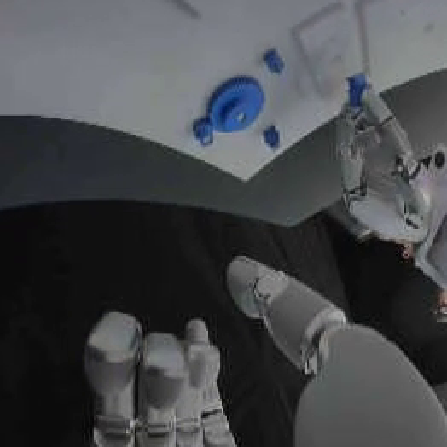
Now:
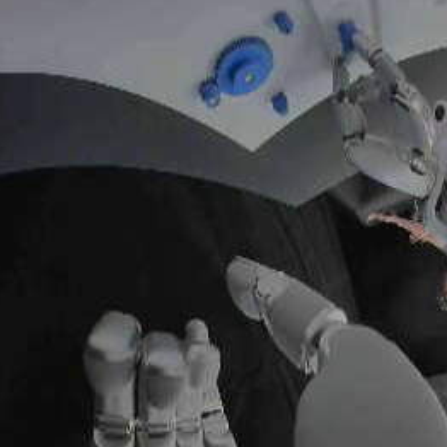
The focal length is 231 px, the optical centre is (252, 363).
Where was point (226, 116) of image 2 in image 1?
[219, 151]
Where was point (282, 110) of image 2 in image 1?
[274, 143]
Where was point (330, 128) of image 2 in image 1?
[323, 156]
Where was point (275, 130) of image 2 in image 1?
[267, 161]
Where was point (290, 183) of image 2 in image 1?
[284, 207]
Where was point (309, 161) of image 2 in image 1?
[302, 186]
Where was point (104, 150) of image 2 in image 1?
[104, 187]
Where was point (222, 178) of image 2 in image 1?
[217, 206]
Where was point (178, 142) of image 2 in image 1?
[174, 176]
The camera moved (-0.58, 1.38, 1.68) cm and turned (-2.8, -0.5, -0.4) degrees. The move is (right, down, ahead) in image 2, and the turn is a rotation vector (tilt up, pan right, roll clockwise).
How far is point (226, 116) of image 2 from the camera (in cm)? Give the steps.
Same point in image 1: (219, 151)
Lens distortion: too large to triangulate
Depth ≈ 22.9 cm
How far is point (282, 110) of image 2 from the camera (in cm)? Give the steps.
Same point in image 1: (274, 143)
Lens distortion: too large to triangulate
Depth ≈ 22.1 cm
